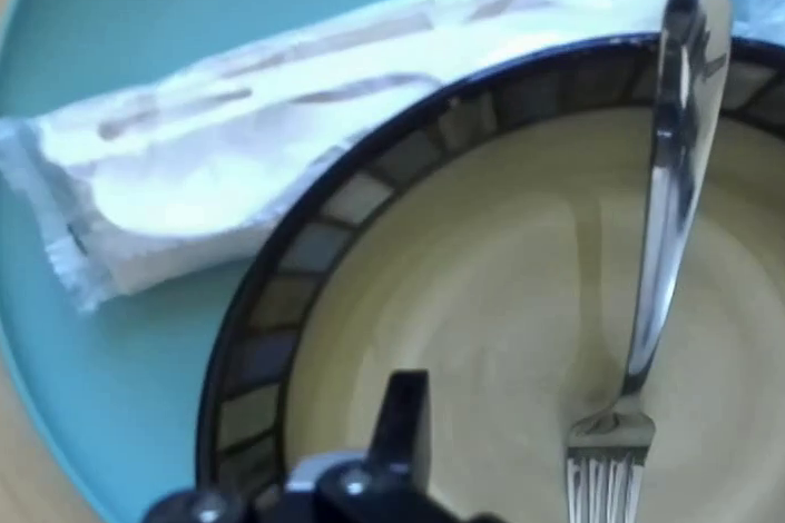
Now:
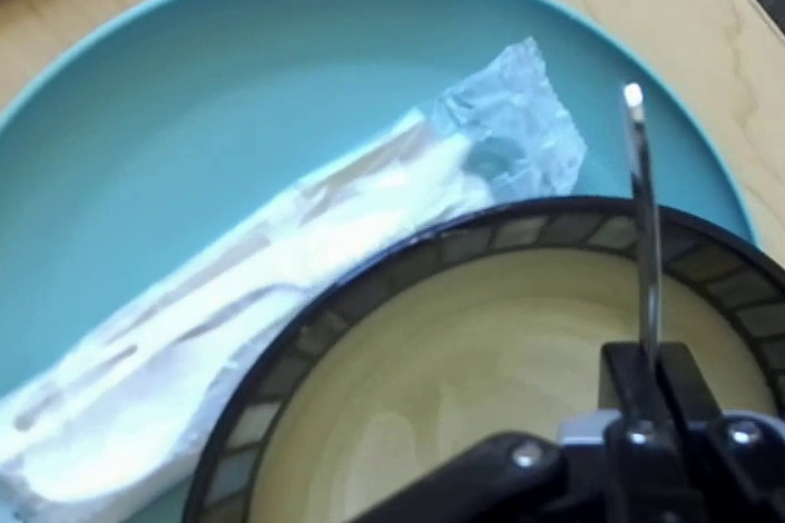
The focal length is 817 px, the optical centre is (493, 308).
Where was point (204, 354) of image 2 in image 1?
[319, 125]
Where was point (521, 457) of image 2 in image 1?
on the gripper
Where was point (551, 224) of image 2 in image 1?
[776, 85]
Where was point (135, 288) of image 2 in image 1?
[270, 28]
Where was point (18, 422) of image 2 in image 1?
[103, 128]
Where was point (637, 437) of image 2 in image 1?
on the gripper
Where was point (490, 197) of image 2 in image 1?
hidden
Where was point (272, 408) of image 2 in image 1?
[383, 193]
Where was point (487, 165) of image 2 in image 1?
hidden
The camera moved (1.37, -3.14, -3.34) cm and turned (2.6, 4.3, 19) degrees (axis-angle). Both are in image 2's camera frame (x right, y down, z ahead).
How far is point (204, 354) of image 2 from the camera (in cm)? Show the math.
Match in image 1: (319, 125)
Lens distortion: small
Without the rotation = (319, 125) rotated by (-2.6, -4.3, -19) degrees = (211, 237)
Parallax in y = 237 - 354 = -117 px
Pixels from centre = 237 - 308 = -71 px
Depth = (focal length × move down - pixels from centre × move ahead) / parallax = (817 × (-3.14) - (-71) × (-3.34)) / (-117) = (-2565.38 - 237.14) / (-117) = -2802.52 / (-117) = 24.0 cm
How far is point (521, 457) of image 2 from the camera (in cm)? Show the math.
Match in image 1: it moves with the camera, so can't triangulate
Depth by eye ≈ 11.9 cm
